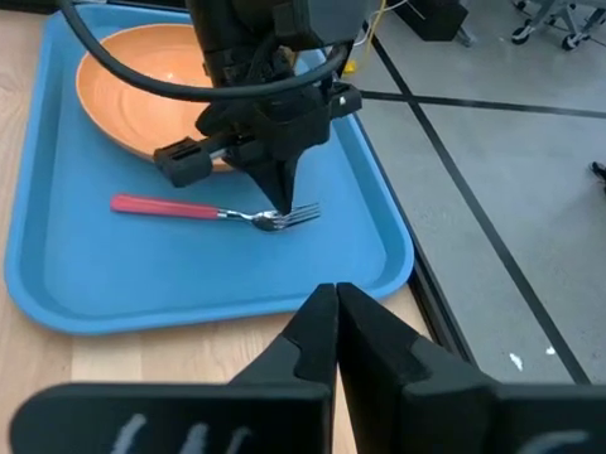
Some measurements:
- point (x=578, y=48) rearward offset from point (x=351, y=64): 1.071 m
- distance from camera to the red-handled fork at pixel (x=208, y=211): 0.387 m
- point (x=580, y=35) z-depth: 3.319 m
- camera distance difference point (x=97, y=23) vs point (x=92, y=64): 0.078 m
- range to the light-blue rectangular tray at pixel (x=77, y=284): 0.318 m
